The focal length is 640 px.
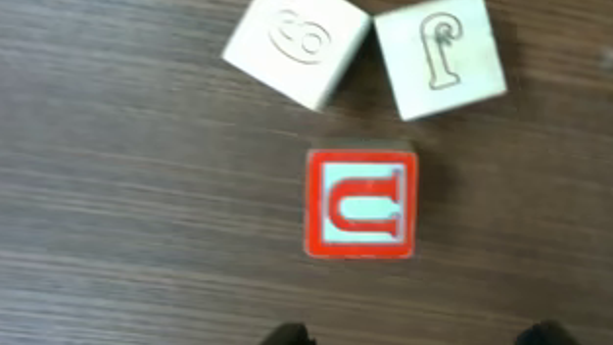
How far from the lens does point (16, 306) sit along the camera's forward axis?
0.742ft

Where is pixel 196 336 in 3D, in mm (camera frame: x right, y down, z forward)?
(-34, 53, 221)

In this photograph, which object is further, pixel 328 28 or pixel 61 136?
pixel 61 136

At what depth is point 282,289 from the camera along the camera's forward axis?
0.704ft

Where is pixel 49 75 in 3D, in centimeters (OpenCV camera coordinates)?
(-7.8, -3.1, 21.2)

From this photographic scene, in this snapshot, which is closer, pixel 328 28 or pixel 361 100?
pixel 328 28

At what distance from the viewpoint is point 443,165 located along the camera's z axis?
201 mm

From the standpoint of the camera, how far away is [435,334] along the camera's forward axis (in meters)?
0.211

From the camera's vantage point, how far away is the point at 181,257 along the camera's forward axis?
0.712 ft

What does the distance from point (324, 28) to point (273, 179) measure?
0.058 metres

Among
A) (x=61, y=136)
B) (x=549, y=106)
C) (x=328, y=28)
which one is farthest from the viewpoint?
(x=61, y=136)

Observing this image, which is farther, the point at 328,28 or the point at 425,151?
the point at 425,151

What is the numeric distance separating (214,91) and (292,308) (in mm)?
75

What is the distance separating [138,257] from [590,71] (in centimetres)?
15.7

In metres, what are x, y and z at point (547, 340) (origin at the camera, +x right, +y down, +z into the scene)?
(0.032, 0.023, 0.082)

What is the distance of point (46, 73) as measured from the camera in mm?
212

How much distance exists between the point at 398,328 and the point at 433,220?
38mm

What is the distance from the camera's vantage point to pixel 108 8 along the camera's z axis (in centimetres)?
20.6

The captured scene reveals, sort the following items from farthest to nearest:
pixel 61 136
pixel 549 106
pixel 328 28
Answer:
pixel 61 136 → pixel 549 106 → pixel 328 28

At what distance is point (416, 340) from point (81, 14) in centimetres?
14.8

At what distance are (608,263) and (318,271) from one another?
0.096 metres

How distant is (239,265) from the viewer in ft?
0.705

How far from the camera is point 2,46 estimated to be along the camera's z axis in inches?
8.36
